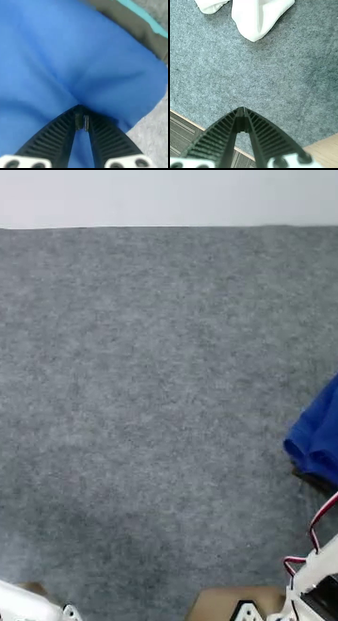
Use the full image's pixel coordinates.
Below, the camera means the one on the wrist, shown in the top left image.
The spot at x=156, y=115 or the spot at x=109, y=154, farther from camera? The spot at x=156, y=115
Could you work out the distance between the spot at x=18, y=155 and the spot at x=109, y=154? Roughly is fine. Around 5 cm
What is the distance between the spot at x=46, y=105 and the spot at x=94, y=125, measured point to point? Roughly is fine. Around 5 cm
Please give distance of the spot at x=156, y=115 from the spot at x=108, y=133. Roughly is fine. Around 10 cm
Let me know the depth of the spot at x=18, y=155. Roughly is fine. Around 8 cm
